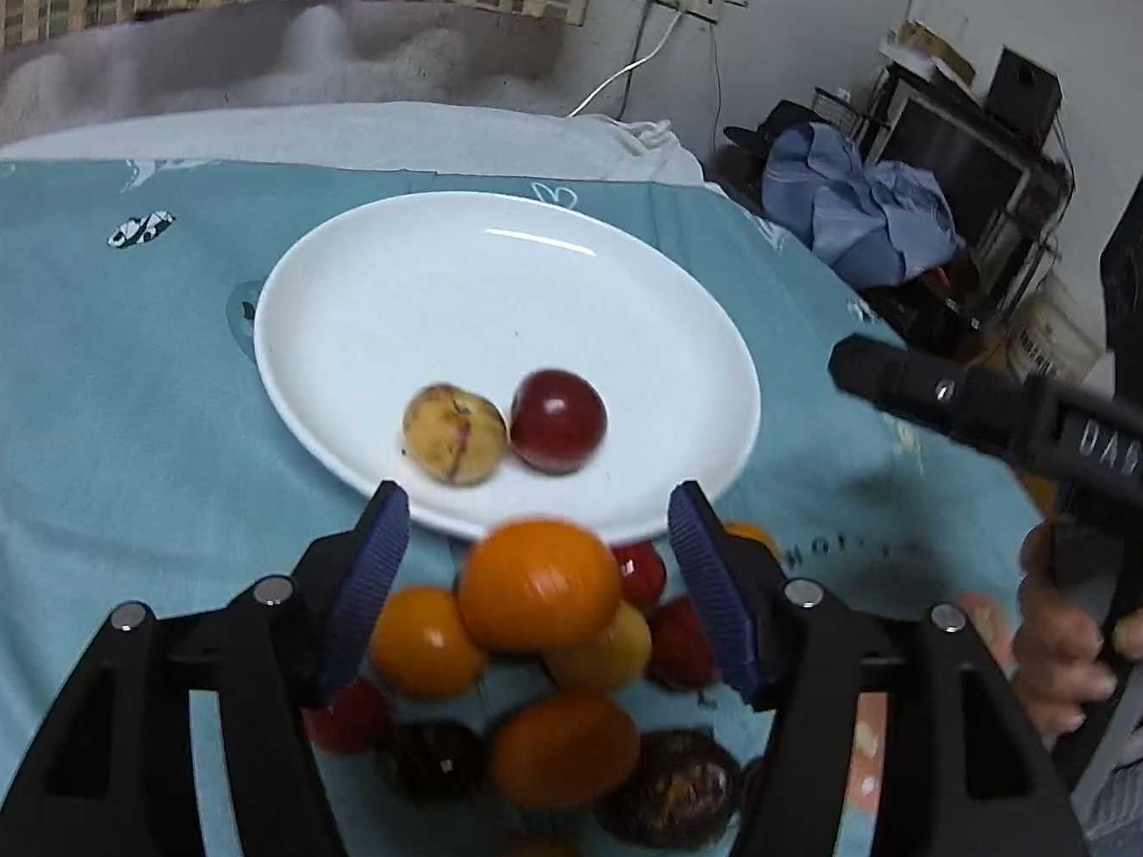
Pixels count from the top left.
To fit around the red fruit located at <558, 422>, the fingers should spread 3.9 cm.
Measured from the camera, the big orange located at <538, 585> is 12.3 cm away.
Of the white oval plate located at <476, 291> and the red fruit located at <558, 422>, the one with the larger depth is the white oval plate.
